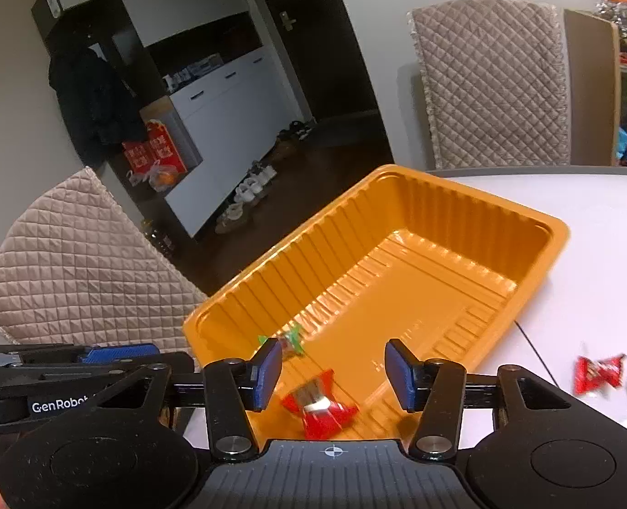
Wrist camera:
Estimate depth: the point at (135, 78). That's 1701 mm.
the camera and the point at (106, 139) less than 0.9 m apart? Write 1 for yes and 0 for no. 0
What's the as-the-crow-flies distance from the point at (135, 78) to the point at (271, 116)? ~1215 mm
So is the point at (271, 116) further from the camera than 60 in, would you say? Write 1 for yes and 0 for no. 1
